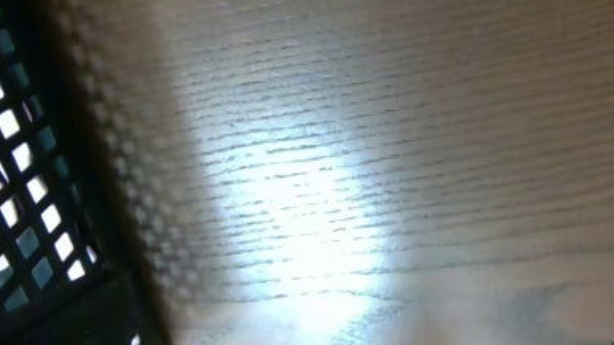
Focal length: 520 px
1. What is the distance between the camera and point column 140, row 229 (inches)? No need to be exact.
10 inches
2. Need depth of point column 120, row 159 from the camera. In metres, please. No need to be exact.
0.23 metres
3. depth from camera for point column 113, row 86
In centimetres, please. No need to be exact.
22 centimetres
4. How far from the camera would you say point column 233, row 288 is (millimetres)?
254 millimetres
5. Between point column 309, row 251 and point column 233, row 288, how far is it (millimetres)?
43 millimetres
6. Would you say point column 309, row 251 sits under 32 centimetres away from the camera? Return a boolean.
true
